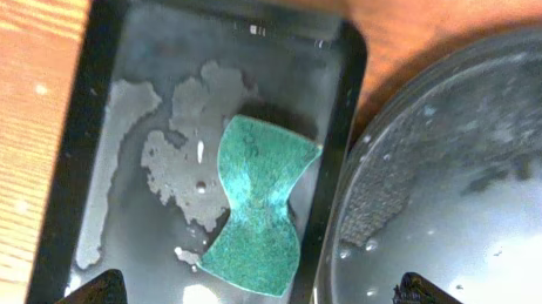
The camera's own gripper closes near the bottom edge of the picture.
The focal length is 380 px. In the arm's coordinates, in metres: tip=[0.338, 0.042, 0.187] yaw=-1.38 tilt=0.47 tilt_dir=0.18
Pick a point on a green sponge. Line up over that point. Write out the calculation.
Green sponge: at (266, 155)
Spot straight below the gripper: (258, 210)
Error right in the image: about 0.005 m
Error up in the image: about 0.038 m
Image right, in the arm's axes = (cos(yaw), sin(yaw)) = (cos(-1.38), sin(-1.38)) = (0.190, -0.982)
Image up, in the arm's axes = (-sin(yaw), cos(yaw)) = (0.982, 0.190)
Move = error right * image right + error up * image up = 0.005 * (0.190, -0.982) + 0.038 * (0.982, 0.190) = (0.038, 0.002) m
Goal = tip + move = (0.338, 0.042) + (0.038, 0.002) = (0.376, 0.044) m
Distance to move = sqrt(0.038^2 + 0.002^2) = 0.038 m
Lined up before the move (within 0.02 m)? 0.038 >= 0.02, so no
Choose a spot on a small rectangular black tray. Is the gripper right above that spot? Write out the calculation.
Small rectangular black tray: at (170, 27)
Spot straight below the gripper: (258, 210)
Error right in the image: about -0.069 m
Error up in the image: about 0.134 m
Image right, in the arm's axes = (cos(yaw), sin(yaw)) = (cos(-1.38), sin(-1.38)) = (0.190, -0.982)
Image up, in the arm's axes = (-sin(yaw), cos(yaw)) = (0.982, 0.190)
Move = error right * image right + error up * image up = -0.069 * (0.190, -0.982) + 0.134 * (0.982, 0.190) = (0.118, 0.093) m
Goal = tip + move = (0.338, 0.042) + (0.118, 0.093) = (0.456, 0.135) m
Distance to move = sqrt(0.118^2 + 0.093^2) = 0.150 m
Lined up (within 0.02 m)? 0.150 >= 0.02, so no
